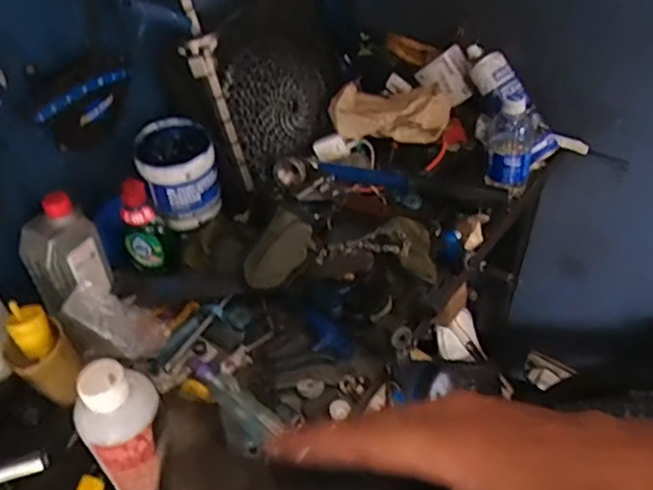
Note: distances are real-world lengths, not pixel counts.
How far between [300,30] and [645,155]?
57.4 cm

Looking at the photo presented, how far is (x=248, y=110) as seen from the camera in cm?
87.5

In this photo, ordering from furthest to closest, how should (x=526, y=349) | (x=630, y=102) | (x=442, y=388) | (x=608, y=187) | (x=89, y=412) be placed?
1. (x=526, y=349)
2. (x=608, y=187)
3. (x=630, y=102)
4. (x=442, y=388)
5. (x=89, y=412)

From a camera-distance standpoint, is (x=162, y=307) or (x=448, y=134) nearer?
(x=162, y=307)

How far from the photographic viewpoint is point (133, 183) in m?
0.758

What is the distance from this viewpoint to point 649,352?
1.161 m

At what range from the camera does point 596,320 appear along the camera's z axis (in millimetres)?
1201

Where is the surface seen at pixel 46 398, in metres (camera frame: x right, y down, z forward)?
(-0.325, 0.178, 0.696)

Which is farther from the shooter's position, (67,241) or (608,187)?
(608,187)

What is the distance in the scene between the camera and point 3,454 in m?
0.649

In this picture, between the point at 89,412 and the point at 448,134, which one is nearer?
the point at 89,412

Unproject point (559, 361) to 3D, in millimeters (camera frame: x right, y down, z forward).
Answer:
(503, 252, 1297)

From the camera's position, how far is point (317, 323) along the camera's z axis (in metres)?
0.763

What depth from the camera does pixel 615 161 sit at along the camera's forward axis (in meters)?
0.968

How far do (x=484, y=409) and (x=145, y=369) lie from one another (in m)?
0.522

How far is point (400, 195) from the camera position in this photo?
2.817 ft

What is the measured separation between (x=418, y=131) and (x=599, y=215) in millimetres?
385

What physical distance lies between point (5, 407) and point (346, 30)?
2.527 feet

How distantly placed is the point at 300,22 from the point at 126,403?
0.682 m

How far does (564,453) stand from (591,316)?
100.0 cm

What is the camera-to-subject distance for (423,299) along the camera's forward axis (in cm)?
75.1

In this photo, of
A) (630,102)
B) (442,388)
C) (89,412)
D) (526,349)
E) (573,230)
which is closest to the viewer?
(89,412)

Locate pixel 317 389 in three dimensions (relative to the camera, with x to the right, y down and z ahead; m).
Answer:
(-0.011, 0.168, 0.697)
